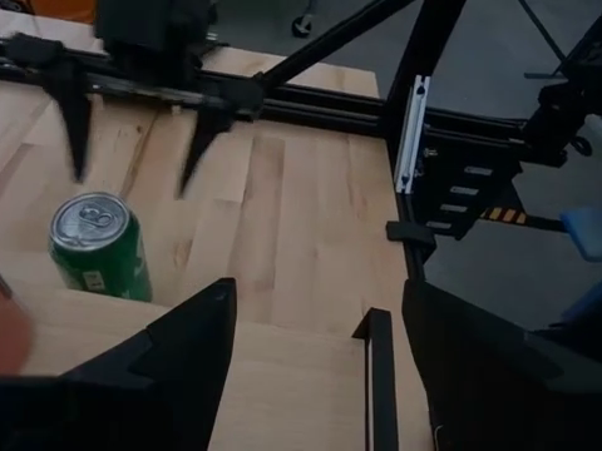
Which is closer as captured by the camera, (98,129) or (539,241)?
(98,129)

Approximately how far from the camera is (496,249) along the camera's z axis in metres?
1.602

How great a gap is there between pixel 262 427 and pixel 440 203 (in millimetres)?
566

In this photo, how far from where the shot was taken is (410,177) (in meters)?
0.541

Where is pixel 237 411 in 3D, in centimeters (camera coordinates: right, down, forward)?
(-3.2, 9.4, 20.2)

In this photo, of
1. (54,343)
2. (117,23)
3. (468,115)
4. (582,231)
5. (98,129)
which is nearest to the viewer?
(54,343)

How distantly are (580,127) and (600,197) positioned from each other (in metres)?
1.663

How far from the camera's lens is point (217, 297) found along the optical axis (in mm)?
90

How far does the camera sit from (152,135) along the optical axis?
1.712 feet

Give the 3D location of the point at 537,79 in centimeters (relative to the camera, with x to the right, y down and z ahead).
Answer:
(144.4, -89.4, 252.7)

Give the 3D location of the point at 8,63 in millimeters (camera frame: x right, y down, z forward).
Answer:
(-407, -226, 546)

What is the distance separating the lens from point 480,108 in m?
2.206

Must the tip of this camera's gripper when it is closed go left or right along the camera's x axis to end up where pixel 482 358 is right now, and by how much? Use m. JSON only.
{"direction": "right", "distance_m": 0.026}

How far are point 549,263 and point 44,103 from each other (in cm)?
172.2

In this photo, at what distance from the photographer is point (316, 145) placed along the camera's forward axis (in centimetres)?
56.9

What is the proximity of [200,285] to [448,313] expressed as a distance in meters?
0.346

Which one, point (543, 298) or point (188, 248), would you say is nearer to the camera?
point (188, 248)

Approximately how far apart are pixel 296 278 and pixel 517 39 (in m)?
3.155

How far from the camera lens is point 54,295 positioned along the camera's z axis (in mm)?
221

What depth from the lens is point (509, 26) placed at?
2981 millimetres

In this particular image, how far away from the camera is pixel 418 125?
1.752 feet

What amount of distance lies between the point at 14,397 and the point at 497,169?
2.249 ft

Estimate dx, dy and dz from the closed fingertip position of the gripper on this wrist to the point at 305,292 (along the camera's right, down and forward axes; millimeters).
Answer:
(-2, 49, 310)

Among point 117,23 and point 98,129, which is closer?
point 117,23

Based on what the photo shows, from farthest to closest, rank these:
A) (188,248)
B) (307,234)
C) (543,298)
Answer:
1. (543,298)
2. (307,234)
3. (188,248)

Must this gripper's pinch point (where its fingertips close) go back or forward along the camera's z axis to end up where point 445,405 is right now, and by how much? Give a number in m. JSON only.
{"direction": "back", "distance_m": 0.024}

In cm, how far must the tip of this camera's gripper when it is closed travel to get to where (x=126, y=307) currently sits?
15.7
